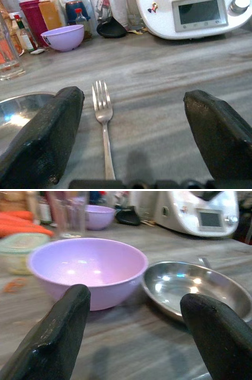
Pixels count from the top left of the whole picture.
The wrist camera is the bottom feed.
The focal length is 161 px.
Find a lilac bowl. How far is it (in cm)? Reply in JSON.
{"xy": [87, 267], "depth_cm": 24.5}
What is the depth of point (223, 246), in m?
0.517
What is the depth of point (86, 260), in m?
0.248
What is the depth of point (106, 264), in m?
0.251
